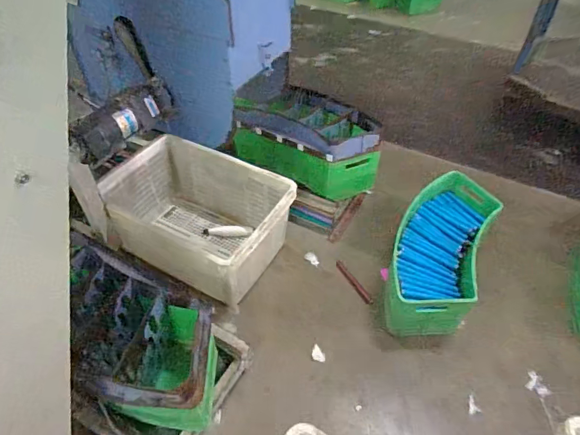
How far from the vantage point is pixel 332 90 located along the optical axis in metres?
2.094

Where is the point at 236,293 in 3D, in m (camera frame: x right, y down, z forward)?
(-0.174, 0.246, 1.354)

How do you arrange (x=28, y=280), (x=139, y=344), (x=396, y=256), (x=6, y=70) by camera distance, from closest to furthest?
(x=6, y=70) → (x=28, y=280) → (x=139, y=344) → (x=396, y=256)

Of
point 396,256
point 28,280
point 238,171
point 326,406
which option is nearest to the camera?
point 28,280

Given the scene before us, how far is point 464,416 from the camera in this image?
1145 mm

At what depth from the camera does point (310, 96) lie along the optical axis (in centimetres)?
152.7

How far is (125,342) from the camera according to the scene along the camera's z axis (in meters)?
1.025

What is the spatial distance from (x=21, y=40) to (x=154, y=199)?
3.686 ft

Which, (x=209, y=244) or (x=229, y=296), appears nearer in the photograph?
(x=229, y=296)

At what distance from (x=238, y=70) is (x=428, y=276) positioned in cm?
90.6

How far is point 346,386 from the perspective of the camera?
121.3 centimetres

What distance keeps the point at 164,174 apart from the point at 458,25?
1619 mm

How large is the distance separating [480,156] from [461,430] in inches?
41.90

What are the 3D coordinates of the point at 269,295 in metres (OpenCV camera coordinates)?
(-0.072, 0.266, 1.433)

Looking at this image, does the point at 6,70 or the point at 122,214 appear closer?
the point at 6,70

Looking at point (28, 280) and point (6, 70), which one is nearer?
point (6, 70)

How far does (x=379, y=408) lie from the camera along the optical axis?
1183 mm

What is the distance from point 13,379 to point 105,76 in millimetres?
652

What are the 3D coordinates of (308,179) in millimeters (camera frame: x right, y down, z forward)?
(69, -140, 1544)

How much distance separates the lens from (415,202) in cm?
144.2

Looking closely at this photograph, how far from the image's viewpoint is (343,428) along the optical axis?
45.99 inches

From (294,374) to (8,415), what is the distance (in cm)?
78.2

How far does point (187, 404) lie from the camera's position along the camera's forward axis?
89.1 centimetres
